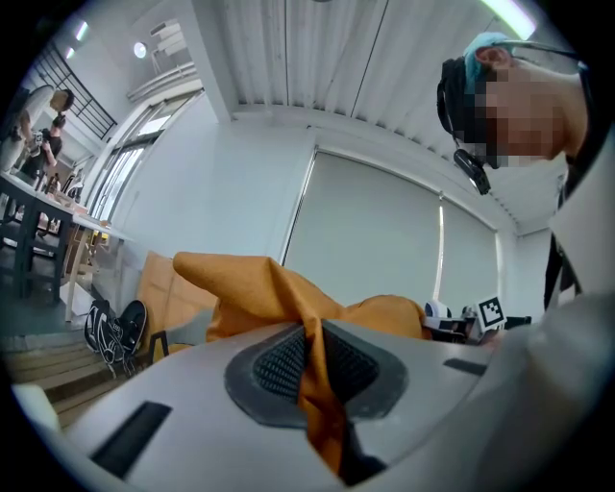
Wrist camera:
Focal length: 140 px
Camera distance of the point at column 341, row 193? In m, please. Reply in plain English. 1.40 m from the camera.
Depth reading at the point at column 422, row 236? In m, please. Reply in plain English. Approximately 1.38 m.
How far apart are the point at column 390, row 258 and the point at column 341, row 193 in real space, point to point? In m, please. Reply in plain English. Best guess: 0.80 m.
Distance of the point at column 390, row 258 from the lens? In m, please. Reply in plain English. The point at column 390, row 258 sits about 1.31 m away.
